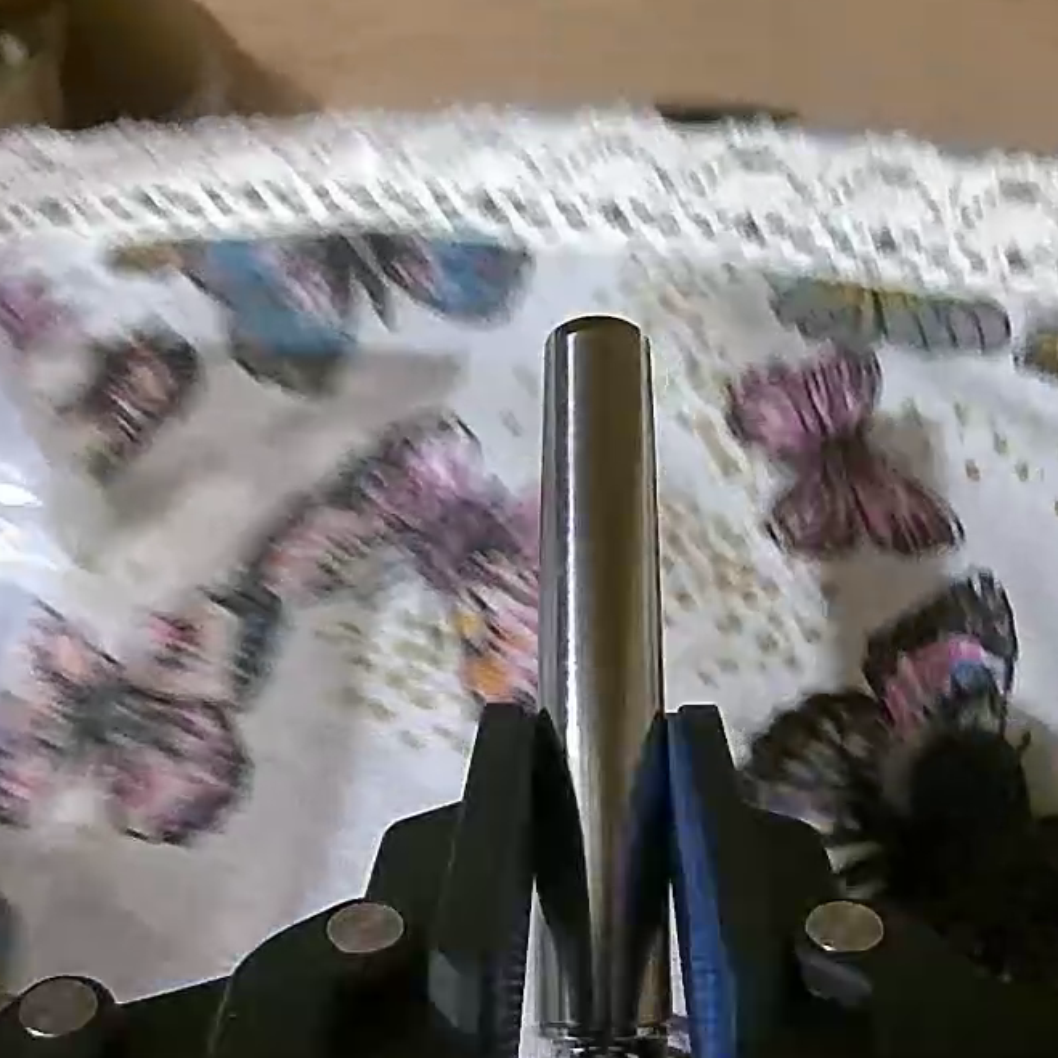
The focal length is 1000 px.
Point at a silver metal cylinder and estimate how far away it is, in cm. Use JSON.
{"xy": [601, 467], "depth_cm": 13.1}
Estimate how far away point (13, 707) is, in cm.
17.5
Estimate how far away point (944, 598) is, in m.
0.18
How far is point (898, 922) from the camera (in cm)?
7.7
